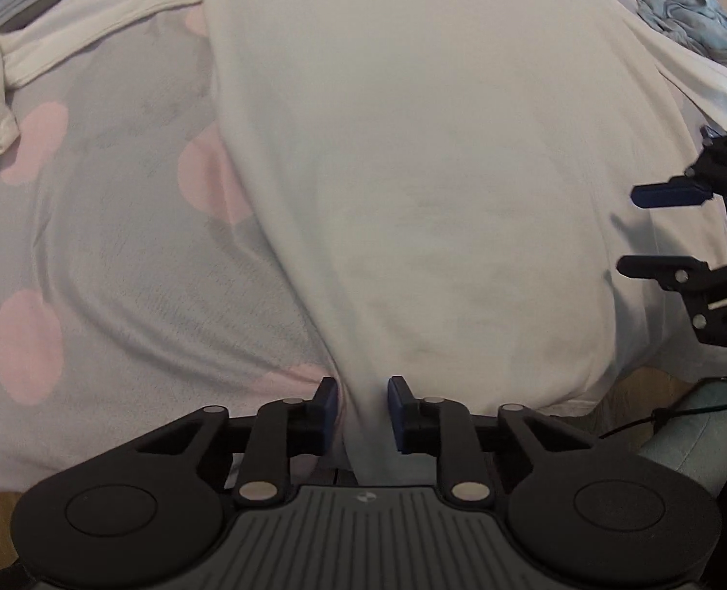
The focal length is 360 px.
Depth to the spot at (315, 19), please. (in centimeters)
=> approximately 20.1 cm
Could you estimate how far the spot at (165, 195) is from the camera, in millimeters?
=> approximately 172 mm
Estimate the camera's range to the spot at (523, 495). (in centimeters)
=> approximately 5.6 cm
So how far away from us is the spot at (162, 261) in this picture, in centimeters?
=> approximately 16.6 cm
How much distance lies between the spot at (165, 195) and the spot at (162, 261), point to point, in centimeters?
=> approximately 3.8 cm
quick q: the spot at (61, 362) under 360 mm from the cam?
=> yes
